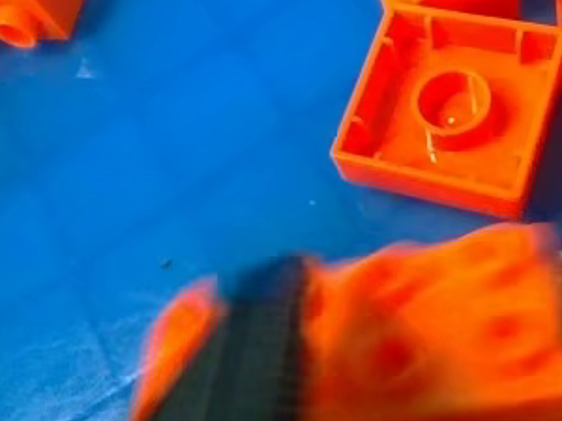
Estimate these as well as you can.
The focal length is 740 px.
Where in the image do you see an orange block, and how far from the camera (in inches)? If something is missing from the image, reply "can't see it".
441,339, 3.9 in
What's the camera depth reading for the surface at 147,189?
Around 5.8 in
